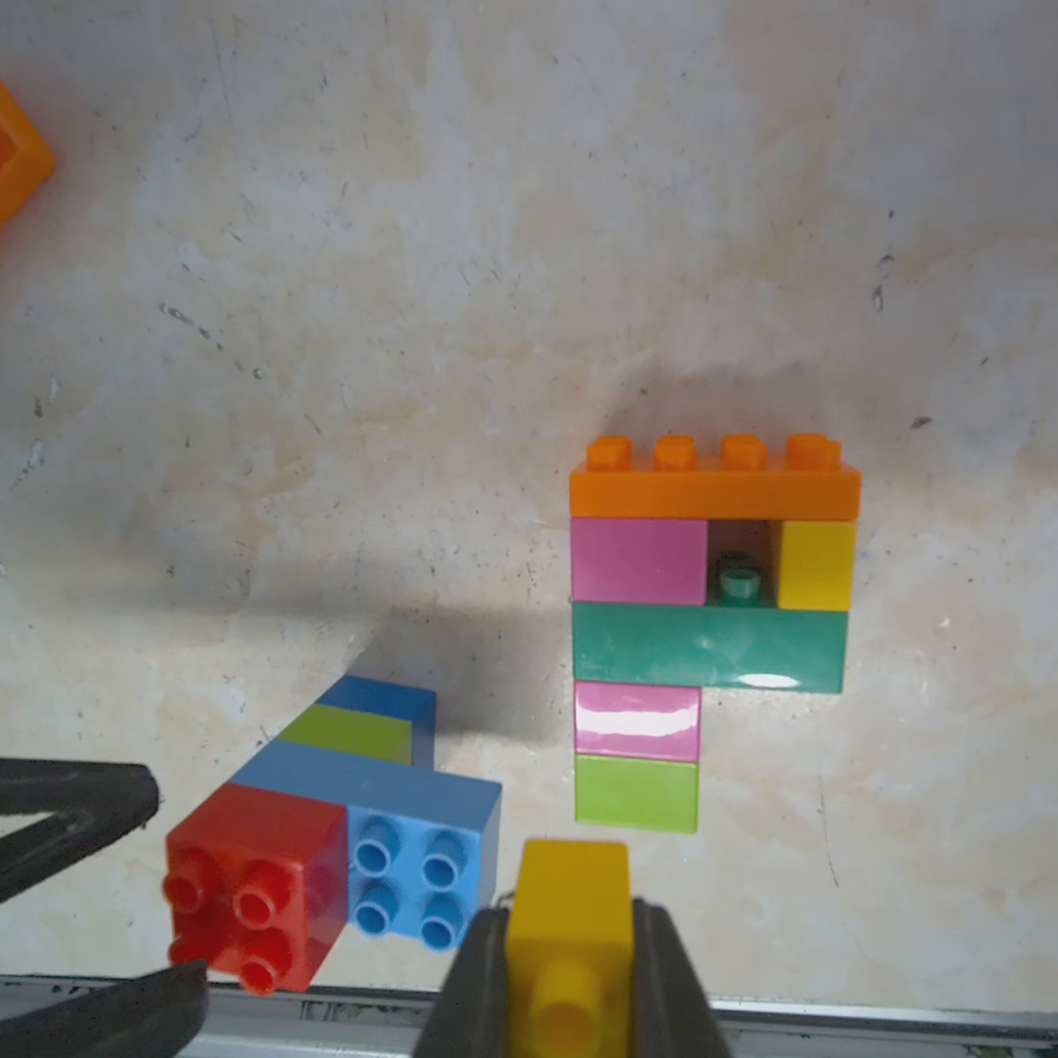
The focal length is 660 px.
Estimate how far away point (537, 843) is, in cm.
9.2
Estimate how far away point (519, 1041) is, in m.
0.072
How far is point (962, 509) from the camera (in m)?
0.164
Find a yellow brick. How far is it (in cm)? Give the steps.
Pixel: (571, 915)
Endpoints: (508, 968), (631, 968)
Span in pixels = 631 - 508 = 123 px
Actual span ≈ 1.4 cm
Distance from the camera = focal length * actual span / span in pixels = 660 * 1.4 / 123 = 7.5 cm
